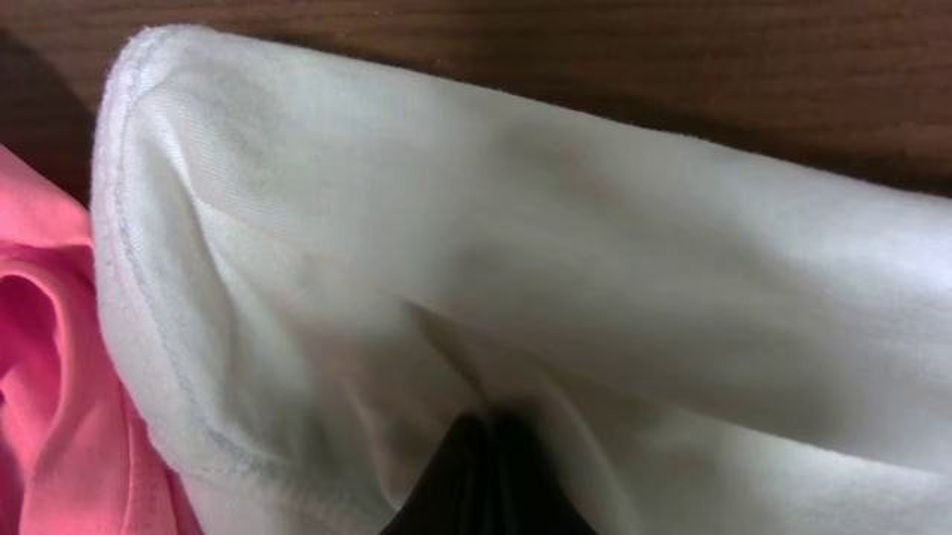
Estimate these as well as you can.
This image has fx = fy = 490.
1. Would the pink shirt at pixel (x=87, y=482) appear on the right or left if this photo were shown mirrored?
Right.
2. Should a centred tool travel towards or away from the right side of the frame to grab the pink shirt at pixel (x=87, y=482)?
Away from.
